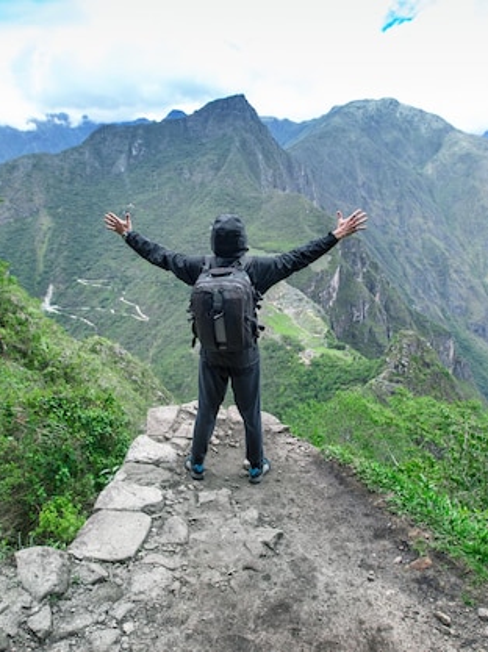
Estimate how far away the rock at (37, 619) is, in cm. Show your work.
Endpoints: (43, 605), (43, 639)
True size: about 21.5 cm
Apparent size = 639 - 605 = 34 px
Focal length: about 470 px
Distance from the camera = focal length * true size / apparent size = 470 * 21.5 / 34 = 297.2 cm
